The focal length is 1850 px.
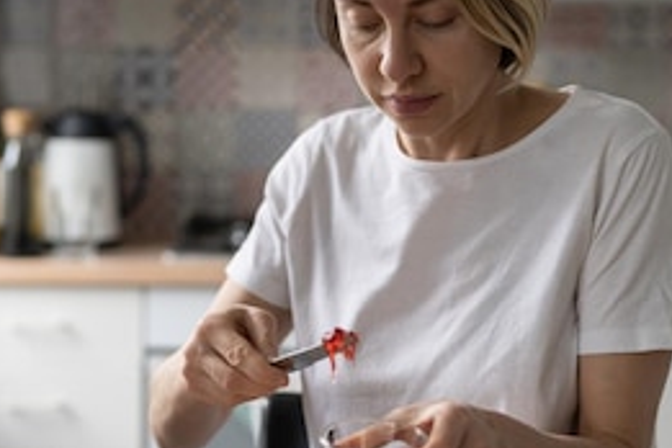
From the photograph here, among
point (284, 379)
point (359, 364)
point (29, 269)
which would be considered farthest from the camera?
point (29, 269)

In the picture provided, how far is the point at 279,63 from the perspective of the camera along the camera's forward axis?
4335mm

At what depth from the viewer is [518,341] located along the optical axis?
1.92 m

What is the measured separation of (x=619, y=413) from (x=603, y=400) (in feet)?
0.07

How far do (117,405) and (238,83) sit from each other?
94 cm

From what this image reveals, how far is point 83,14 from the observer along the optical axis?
4.35 meters

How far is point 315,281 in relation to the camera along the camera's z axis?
2.06 meters

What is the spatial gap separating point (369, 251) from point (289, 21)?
7.72ft

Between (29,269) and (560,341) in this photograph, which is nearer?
(560,341)

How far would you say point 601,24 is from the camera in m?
4.29

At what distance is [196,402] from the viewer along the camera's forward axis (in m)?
1.91

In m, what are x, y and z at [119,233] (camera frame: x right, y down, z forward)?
(-0.49, 0.02, 4.19)

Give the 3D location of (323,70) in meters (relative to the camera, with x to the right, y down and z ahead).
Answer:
(-0.03, -0.36, 4.33)

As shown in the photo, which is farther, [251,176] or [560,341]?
[251,176]

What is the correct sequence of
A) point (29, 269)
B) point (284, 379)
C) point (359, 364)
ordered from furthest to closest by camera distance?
point (29, 269) > point (359, 364) > point (284, 379)

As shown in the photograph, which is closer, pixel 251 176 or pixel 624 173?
pixel 624 173

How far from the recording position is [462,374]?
195 cm

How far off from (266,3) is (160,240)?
603 millimetres

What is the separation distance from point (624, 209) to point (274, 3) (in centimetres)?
252

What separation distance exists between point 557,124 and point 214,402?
490 mm

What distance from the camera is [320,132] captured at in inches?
83.0

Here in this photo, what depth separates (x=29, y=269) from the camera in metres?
3.75

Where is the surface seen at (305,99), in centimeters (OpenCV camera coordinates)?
(-7, -29, 434)
